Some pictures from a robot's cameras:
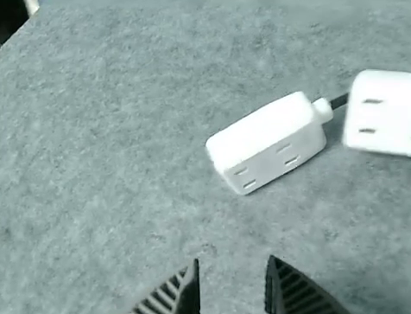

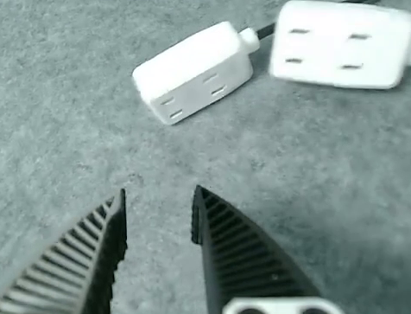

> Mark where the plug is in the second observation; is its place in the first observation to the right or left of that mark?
right
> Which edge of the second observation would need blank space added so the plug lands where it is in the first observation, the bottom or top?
top
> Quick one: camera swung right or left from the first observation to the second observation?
right
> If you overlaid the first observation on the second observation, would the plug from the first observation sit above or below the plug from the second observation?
below
